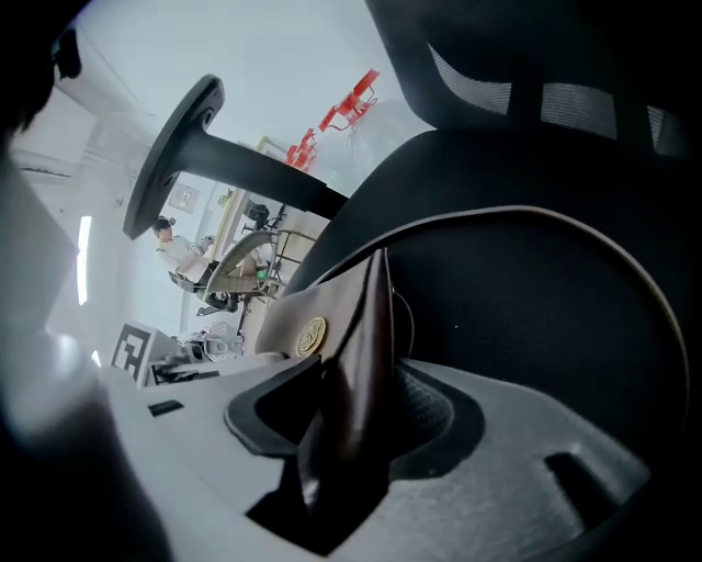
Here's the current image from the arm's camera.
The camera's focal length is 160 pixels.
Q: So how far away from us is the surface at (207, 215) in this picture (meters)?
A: 2.441
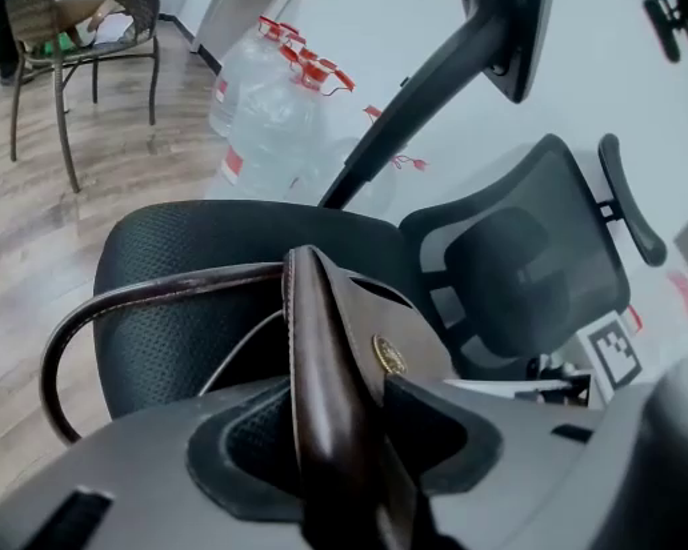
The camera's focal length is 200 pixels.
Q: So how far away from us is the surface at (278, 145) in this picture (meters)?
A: 0.422
